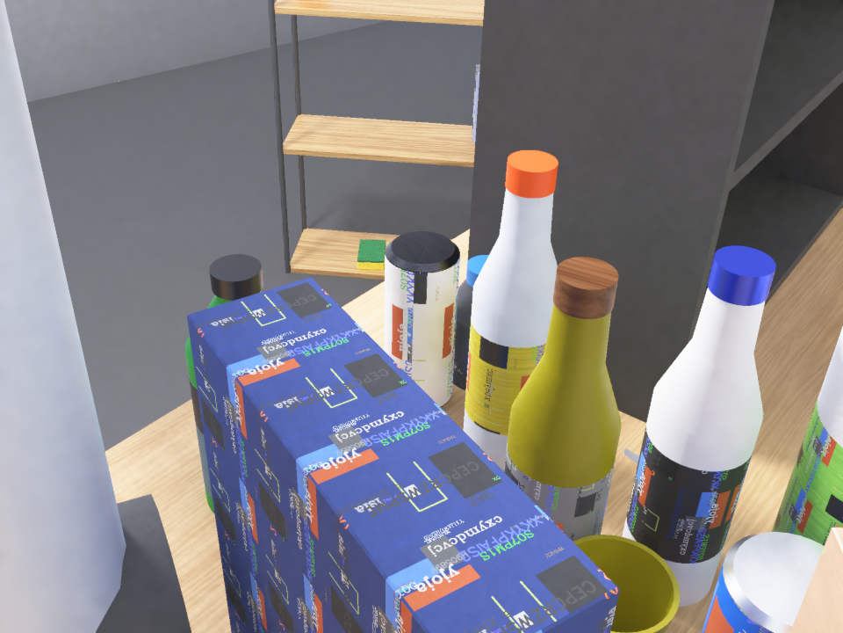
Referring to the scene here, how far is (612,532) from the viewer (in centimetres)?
63.0

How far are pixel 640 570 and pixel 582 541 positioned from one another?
0.04 meters

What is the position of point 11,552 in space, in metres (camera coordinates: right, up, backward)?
(-0.143, -0.082, -0.329)

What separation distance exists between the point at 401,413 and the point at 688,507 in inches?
10.54

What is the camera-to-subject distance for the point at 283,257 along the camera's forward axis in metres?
2.10

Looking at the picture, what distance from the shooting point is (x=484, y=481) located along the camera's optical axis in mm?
303

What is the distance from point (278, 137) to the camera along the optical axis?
1861mm

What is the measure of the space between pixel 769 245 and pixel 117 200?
175.7cm

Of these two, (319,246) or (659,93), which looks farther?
(319,246)

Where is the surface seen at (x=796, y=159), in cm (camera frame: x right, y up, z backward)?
(40.5, 17.0, -102.3)

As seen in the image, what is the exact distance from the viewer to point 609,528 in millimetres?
632

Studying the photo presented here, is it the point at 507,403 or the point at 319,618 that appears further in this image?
the point at 507,403

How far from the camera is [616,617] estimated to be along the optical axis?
54.5cm

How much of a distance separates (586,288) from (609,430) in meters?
0.09

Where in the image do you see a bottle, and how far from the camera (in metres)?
(512, 302), 0.588 metres

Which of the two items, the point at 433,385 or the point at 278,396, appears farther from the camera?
the point at 433,385

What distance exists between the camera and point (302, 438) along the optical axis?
1.041 feet

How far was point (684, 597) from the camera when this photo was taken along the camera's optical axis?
57.6 centimetres
